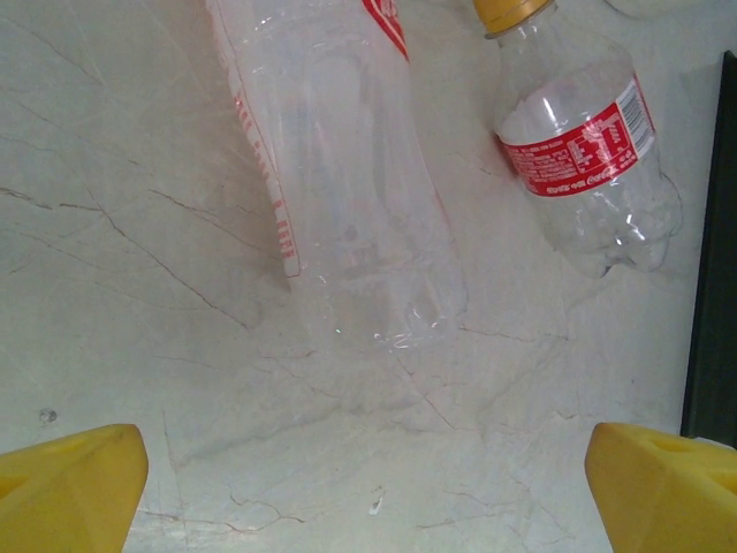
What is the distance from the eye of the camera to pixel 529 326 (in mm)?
259

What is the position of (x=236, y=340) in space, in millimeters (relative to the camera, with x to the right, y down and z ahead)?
(-44, 22, 158)

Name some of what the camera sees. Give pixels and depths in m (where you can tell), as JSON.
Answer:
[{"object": "clear red-striped bottle", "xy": [347, 186]}, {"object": "yellow-capped bottle", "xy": [582, 151], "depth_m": 0.193}]

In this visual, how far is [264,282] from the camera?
0.163 metres

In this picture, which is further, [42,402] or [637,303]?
[637,303]

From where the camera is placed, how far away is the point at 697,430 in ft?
1.303

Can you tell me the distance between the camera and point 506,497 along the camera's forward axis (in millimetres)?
259

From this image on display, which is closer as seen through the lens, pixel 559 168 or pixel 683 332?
pixel 559 168

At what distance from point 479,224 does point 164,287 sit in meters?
0.152

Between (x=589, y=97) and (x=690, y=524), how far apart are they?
0.167m

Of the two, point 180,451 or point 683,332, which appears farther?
point 683,332

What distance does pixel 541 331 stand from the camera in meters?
0.267

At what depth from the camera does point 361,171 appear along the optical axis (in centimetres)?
12.3

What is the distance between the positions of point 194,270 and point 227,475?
0.243 feet

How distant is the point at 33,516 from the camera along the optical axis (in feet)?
0.208

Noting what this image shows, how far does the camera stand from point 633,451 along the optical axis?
0.257ft

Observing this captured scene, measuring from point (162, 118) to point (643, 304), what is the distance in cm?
35.2

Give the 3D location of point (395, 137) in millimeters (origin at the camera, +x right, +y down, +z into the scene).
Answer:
(9, -39, 126)
